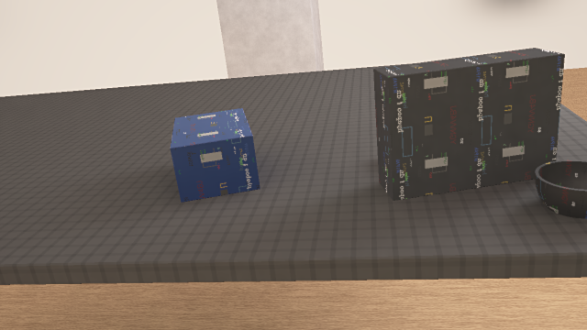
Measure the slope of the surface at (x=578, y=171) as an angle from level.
around 81 degrees
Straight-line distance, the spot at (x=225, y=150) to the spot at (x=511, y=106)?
around 390 mm
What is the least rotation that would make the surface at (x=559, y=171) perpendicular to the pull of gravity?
around 81 degrees
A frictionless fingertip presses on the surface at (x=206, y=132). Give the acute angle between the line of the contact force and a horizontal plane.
around 90 degrees
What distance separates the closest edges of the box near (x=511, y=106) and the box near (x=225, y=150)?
around 176 mm
